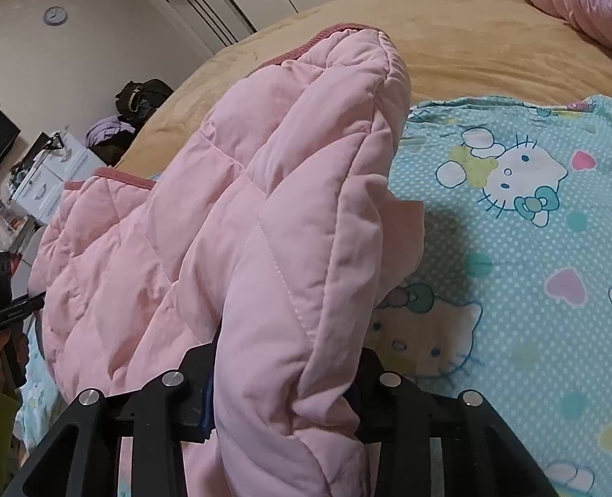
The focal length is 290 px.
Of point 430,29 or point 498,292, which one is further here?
point 430,29

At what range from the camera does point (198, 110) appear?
27.71 inches

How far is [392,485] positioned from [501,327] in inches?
6.14

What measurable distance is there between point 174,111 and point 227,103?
3.027 feet

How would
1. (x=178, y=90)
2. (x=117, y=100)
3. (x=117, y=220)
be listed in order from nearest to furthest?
(x=117, y=220) → (x=178, y=90) → (x=117, y=100)

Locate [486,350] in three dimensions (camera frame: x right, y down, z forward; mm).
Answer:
(116, 63, 147)

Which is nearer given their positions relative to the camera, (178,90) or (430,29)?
(430,29)

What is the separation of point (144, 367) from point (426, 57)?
0.52m

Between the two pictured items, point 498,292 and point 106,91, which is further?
point 106,91

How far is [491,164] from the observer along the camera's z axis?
0.21 meters

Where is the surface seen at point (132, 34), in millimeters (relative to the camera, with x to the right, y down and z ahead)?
(-1608, -2110, 1805)

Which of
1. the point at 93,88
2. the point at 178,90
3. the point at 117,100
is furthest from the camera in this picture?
the point at 117,100

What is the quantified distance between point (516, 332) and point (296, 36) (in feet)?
3.25

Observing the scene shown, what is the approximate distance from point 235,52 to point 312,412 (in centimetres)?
142.1

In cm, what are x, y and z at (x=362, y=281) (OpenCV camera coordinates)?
(1.5, 0.9, 7.7)

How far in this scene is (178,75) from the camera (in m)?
2.36

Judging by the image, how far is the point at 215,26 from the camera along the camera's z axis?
85.85 inches

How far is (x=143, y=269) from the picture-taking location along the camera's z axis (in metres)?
0.17

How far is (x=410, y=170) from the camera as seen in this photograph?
25.1 centimetres

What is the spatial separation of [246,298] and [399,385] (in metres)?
0.05

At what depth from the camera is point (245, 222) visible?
0.407 feet

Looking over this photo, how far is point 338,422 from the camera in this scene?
0.204 feet

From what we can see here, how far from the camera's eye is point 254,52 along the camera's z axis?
0.88 metres
